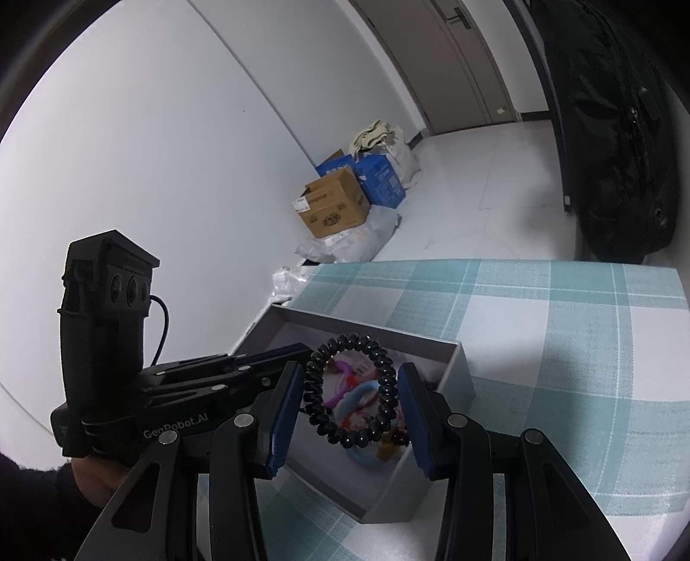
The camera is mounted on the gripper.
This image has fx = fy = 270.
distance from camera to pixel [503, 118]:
60.6 inches.
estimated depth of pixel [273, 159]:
42.4 inches.
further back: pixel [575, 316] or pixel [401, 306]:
Pixel [401, 306].
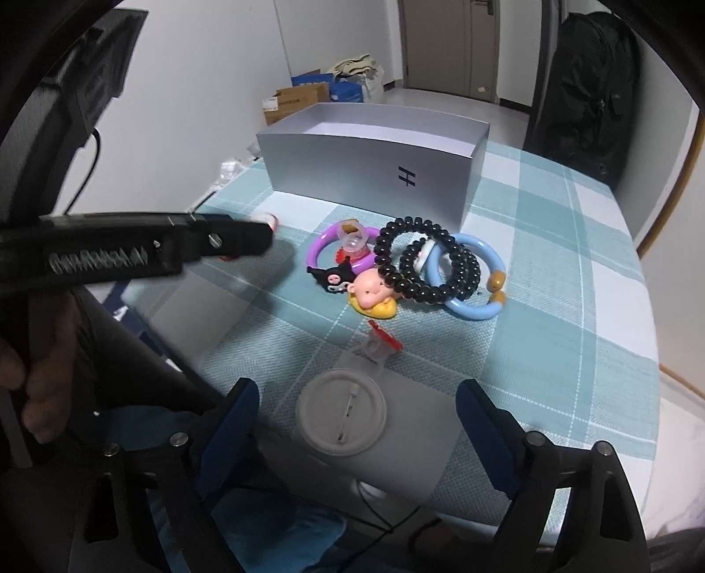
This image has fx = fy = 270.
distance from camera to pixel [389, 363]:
5.3 inches.
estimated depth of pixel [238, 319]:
6.2 inches.
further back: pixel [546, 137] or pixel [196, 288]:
Pixel [546, 137].
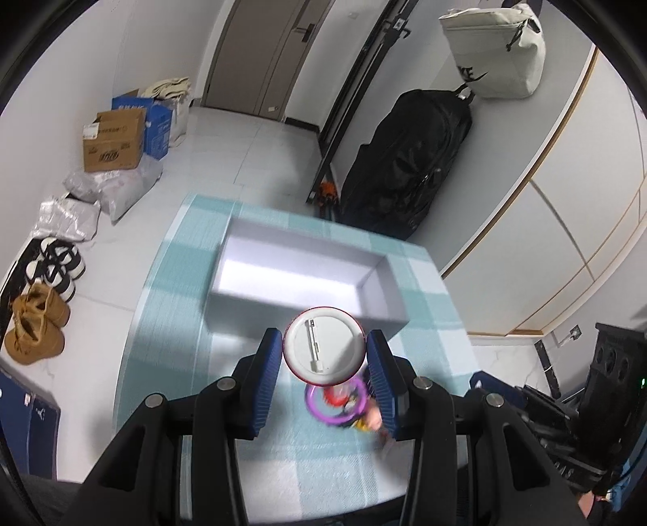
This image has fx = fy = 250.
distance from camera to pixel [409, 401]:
2.8 inches.
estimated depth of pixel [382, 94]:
36.1 inches.
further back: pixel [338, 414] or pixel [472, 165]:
Pixel [472, 165].
